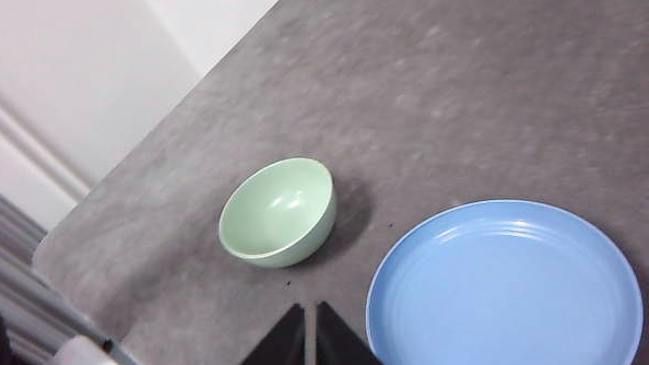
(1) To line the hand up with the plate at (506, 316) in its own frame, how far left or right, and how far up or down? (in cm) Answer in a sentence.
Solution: To center the plate at (506, 316) on the tool axis, the gripper moves 15.6 cm to the right and 15.3 cm down.
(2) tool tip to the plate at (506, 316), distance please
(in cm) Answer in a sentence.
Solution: Measured at the fingertips, my distance to the plate at (506, 316) is 31.4 cm.
